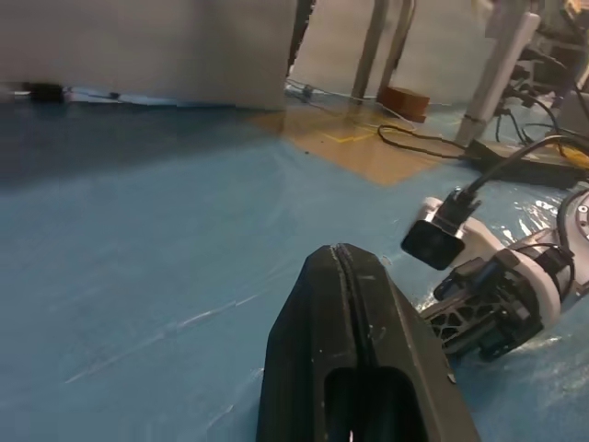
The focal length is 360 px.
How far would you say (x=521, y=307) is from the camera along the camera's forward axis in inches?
9.06

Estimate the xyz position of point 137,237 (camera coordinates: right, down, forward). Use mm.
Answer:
(-148, 11, 335)

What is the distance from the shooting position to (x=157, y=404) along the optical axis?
0.204 m

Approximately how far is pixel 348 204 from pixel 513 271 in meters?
0.262

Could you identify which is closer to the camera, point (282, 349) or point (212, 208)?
point (282, 349)

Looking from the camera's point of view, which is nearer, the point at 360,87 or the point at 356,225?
the point at 356,225

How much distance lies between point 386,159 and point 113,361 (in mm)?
580

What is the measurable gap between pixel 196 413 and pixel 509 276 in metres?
0.213

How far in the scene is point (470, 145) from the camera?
80.6cm

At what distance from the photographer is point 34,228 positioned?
319mm

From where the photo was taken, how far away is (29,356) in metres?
0.215

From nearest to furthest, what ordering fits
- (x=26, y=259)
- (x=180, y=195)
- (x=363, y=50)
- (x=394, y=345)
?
(x=394, y=345)
(x=26, y=259)
(x=180, y=195)
(x=363, y=50)

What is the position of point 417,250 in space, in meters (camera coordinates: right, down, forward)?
(0.097, 0.019, 0.288)

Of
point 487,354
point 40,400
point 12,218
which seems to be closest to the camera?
point 40,400

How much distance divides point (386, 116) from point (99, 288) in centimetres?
91.8

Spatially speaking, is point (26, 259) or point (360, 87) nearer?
point (26, 259)

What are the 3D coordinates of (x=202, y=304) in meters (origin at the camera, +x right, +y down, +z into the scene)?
(-0.072, 0.060, 0.277)

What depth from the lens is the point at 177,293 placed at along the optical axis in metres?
0.282

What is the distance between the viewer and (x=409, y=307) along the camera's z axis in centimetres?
7.2

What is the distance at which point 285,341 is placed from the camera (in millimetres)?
67

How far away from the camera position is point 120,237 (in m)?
0.330

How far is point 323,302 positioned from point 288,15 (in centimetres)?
82.8

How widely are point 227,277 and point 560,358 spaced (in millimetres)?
287
